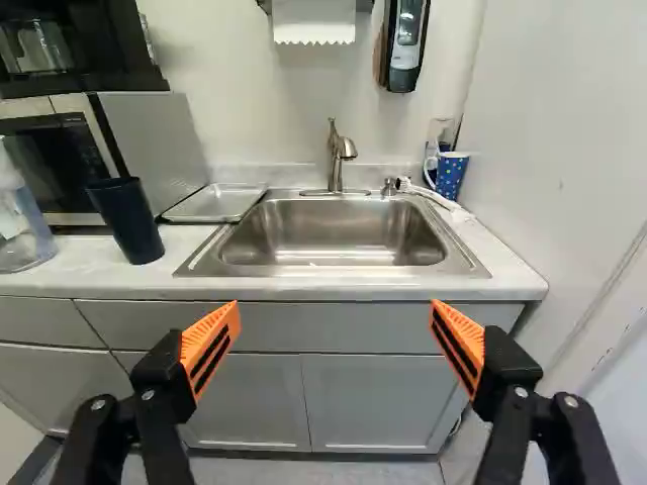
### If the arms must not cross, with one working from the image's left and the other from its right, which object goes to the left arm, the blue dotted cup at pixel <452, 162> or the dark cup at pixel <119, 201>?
the dark cup

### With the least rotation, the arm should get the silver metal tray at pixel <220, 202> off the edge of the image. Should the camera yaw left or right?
right

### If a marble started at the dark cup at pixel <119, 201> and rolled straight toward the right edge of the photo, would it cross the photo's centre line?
yes

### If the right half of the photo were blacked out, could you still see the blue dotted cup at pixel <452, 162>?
no

